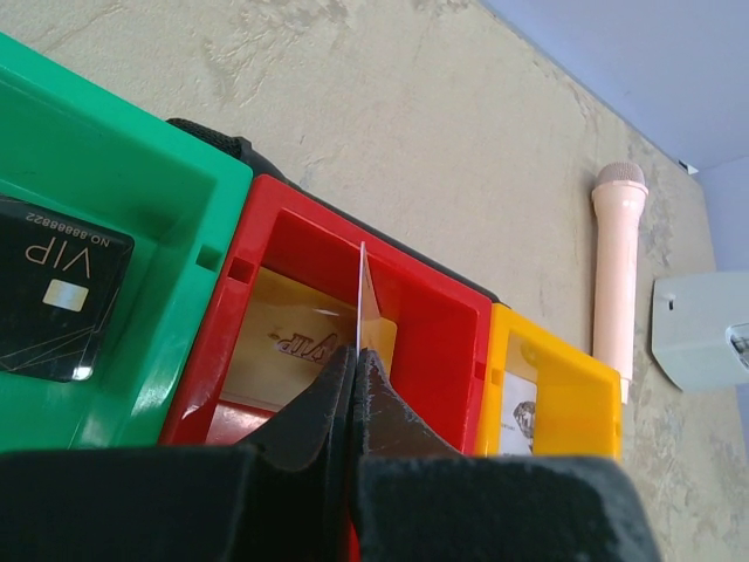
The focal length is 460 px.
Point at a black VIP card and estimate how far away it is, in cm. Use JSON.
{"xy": [63, 264], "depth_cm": 15.2}
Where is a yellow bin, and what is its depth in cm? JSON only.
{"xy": [578, 391], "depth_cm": 27.8}
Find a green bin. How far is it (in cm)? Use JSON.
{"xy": [84, 155], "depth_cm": 14.0}
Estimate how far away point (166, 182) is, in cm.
14.8
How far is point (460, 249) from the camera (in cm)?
32.4
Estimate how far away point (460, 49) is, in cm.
37.5
